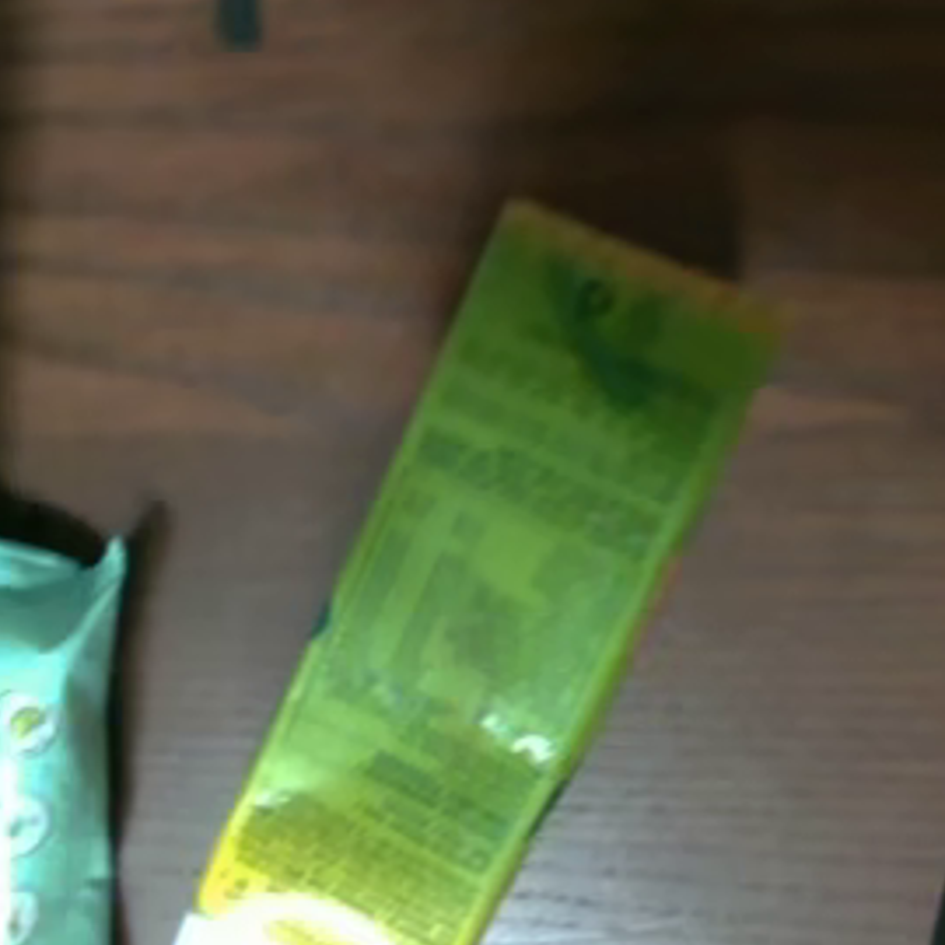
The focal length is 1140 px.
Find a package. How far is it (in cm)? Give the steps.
Location: (575, 425)
Edge pixels: (323, 618), (588, 737)
Span in pixels = √((588 − 323)² + (737 − 618)²) = 290 px
Real span ≈ 4.0 cm
Distance = focal length × real span / span in pixels = 1140 × 4.0 / 290 = 15.7 cm
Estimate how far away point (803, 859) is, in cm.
20.1
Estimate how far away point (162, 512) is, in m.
0.224
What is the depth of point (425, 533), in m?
0.155
